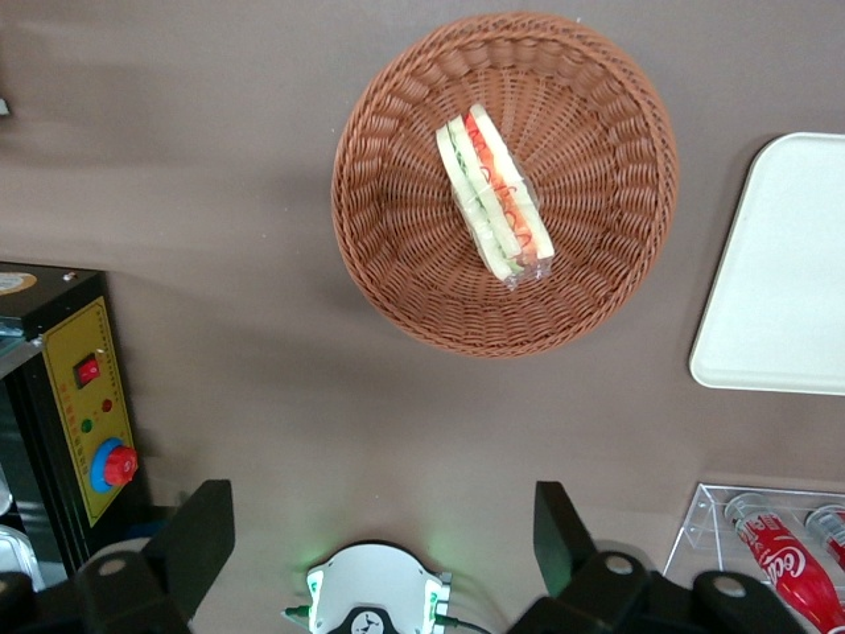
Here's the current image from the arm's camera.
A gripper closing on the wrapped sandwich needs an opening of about 54 mm.
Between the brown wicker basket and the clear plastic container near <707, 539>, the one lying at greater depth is the clear plastic container.
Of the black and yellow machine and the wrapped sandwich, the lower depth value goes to the wrapped sandwich.
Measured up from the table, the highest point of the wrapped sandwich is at 134 mm.
